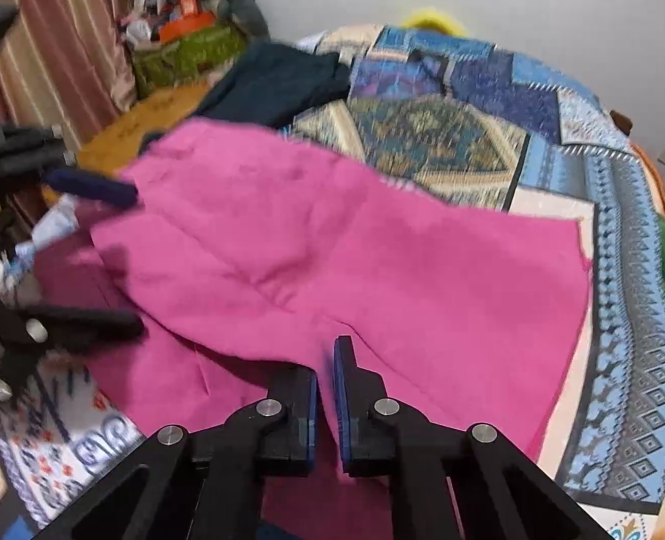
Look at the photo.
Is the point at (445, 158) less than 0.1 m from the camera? No.
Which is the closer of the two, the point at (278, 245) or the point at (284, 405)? The point at (284, 405).
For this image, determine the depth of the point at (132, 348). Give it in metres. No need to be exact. Approx. 0.11 m.
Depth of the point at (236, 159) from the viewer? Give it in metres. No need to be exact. Approx. 0.19 m.
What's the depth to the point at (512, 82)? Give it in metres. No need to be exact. Approx. 0.40 m.
